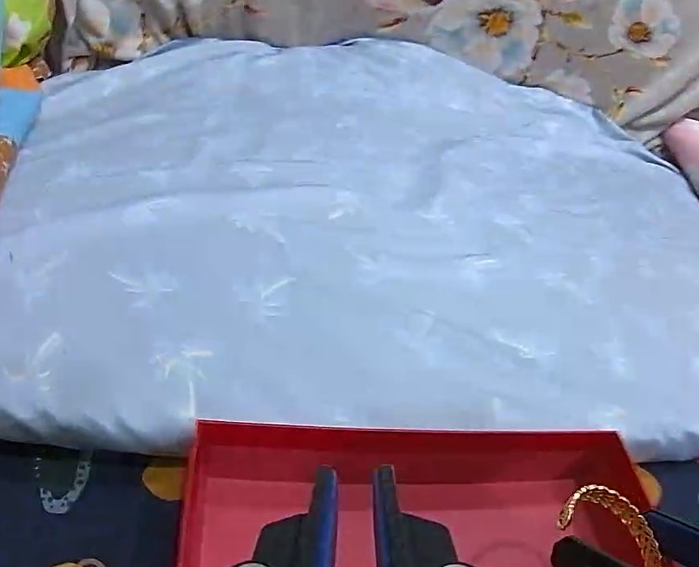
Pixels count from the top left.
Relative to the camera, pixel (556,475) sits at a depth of 27.3 cm.
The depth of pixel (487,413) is 27.4 cm.
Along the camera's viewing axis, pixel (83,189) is 38.5 cm out.
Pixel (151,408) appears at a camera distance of 23.4 cm.
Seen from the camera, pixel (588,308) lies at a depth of 39.0 cm.
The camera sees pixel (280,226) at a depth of 38.9 cm.
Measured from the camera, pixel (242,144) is 51.7 cm away.
